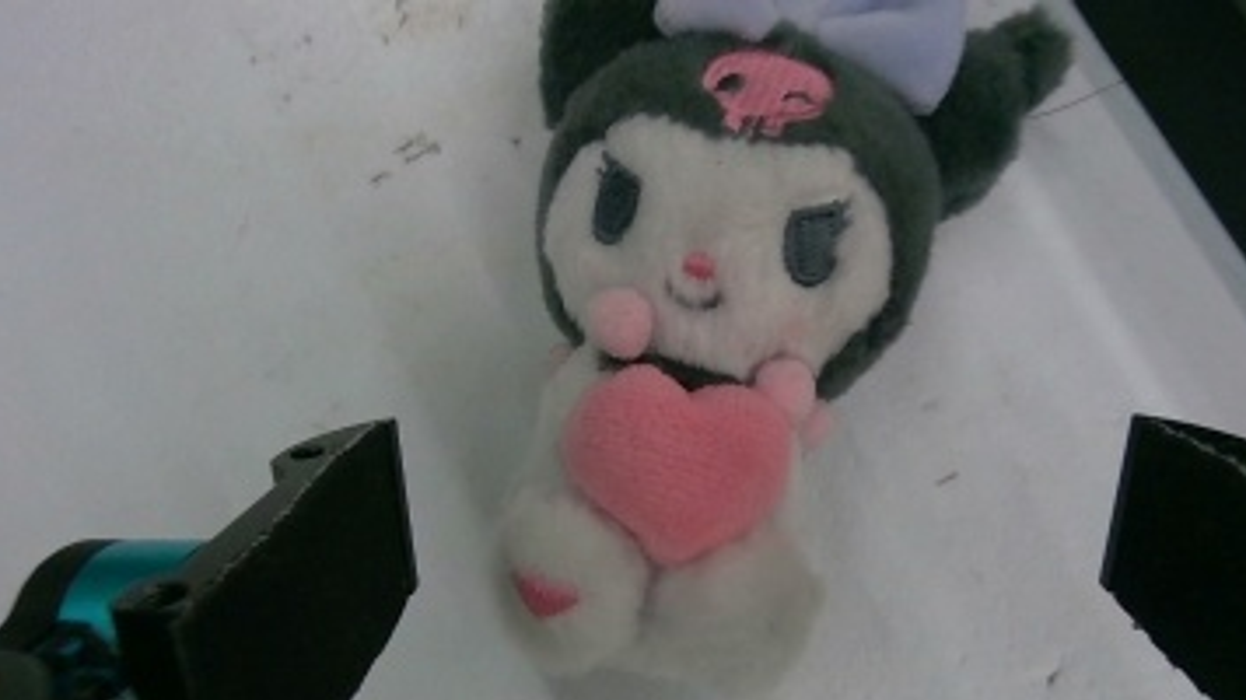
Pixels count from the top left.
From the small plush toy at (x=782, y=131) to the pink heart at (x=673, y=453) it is 1.8 inches.
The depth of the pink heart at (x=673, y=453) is 3.8 inches.
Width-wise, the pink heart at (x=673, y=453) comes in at 1.0 inches.
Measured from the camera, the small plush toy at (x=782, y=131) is 4.1 inches away.
